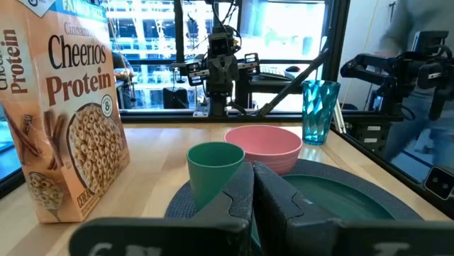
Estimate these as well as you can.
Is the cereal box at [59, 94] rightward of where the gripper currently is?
no
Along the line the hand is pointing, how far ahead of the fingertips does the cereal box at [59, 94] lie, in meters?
0.183 meters
